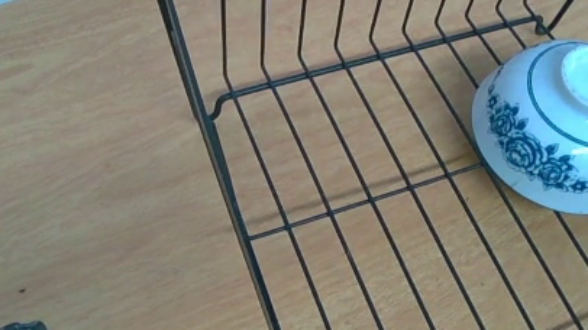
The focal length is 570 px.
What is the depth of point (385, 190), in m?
0.36
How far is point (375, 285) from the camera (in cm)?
33.0
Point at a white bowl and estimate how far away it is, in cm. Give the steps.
Position in the image: (568, 115)
Endpoints: (553, 208), (581, 43)
Size in the image = sqrt((581 - 553)^2 + (208 - 43)^2) = 167 px
True size: about 9.8 cm
Depth = focal length * true size / size in the image = 570 * 9.8 / 167 = 33.4 cm
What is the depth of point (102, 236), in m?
0.33
